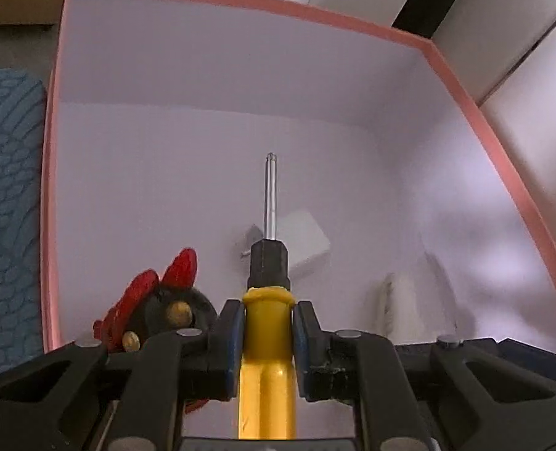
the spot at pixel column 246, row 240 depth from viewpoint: 32.7 cm
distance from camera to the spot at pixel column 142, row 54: 30.9 cm
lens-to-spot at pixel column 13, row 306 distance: 23.4 cm
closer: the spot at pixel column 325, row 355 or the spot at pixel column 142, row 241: the spot at pixel column 325, row 355
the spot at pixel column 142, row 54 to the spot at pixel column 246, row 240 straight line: 15.5 cm
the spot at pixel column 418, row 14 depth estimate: 41.9 cm
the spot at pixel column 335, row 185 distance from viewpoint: 39.5 cm
